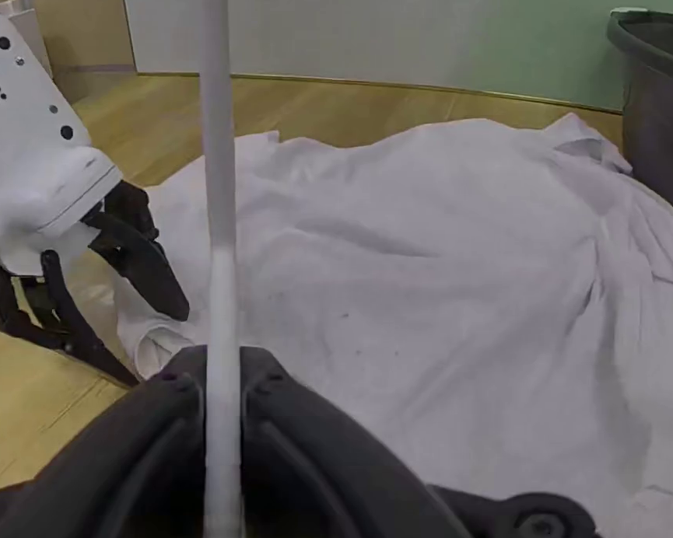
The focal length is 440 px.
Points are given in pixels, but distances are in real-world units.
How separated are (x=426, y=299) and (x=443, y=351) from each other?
1.69 inches

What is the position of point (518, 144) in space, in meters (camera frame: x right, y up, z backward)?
(0.197, 0.119, -0.439)

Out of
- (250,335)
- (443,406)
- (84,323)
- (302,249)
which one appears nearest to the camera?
(84,323)

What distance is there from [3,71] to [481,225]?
351 mm

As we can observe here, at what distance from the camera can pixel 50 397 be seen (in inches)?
9.45

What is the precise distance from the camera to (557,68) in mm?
550

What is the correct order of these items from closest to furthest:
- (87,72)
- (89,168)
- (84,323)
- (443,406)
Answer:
(89,168) → (84,323) → (443,406) → (87,72)

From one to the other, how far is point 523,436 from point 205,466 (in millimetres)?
198

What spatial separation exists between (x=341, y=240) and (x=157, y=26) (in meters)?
0.66

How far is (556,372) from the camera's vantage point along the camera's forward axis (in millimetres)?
250

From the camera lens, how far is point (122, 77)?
2.761ft

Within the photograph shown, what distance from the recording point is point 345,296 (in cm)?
30.8

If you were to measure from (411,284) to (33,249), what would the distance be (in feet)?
0.79

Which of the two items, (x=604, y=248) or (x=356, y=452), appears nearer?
(x=356, y=452)

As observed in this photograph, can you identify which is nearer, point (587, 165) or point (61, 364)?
point (61, 364)

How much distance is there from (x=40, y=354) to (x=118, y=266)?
0.10 meters

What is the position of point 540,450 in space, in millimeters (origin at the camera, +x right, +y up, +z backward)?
(112, -100, -218)

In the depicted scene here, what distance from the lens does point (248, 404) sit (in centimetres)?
8.8

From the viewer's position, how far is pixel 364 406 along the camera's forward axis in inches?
9.76

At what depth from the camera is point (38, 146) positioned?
173 mm

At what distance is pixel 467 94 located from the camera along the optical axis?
61.4 cm

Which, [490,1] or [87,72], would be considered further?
[87,72]

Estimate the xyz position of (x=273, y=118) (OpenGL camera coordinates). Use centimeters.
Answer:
(-8.3, 20.5, -57.8)
